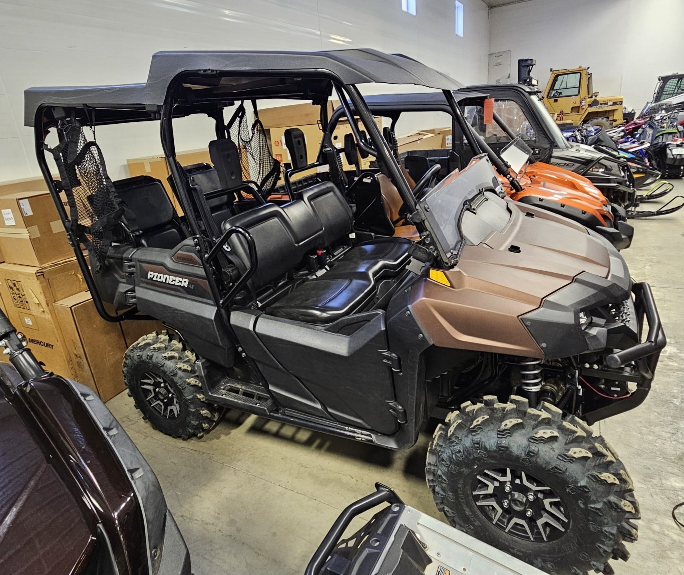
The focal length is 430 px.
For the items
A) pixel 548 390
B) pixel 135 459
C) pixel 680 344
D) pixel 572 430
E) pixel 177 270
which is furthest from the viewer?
pixel 680 344

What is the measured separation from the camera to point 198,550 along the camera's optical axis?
6.33 ft

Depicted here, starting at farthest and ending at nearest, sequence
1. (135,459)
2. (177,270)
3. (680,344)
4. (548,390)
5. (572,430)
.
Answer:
(680,344) > (177,270) > (548,390) > (572,430) > (135,459)

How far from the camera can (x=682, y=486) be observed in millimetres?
2051

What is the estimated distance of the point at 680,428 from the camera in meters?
2.41

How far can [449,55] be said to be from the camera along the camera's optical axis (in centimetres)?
1312

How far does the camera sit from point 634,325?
158cm

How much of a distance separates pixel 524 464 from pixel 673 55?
17638mm

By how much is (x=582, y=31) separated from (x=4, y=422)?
61.5 feet

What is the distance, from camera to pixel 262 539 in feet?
6.38

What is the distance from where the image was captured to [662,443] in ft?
7.61

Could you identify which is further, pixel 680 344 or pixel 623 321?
pixel 680 344

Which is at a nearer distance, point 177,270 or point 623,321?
point 623,321

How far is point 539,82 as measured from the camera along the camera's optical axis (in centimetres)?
1602

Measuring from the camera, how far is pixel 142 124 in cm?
446

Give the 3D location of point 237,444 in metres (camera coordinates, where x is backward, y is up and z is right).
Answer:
(-2.52, -0.93, -0.62)

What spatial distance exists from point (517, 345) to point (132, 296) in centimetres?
207

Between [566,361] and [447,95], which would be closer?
[566,361]

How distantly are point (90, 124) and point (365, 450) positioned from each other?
7.54 ft

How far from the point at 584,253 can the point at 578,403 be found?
62 centimetres

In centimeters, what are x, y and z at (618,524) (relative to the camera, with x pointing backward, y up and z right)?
(-146, -81, 94)

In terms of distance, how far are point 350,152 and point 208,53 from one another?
71.6 inches

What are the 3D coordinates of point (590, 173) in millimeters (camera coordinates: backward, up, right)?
(-5066, 1344, 2940)
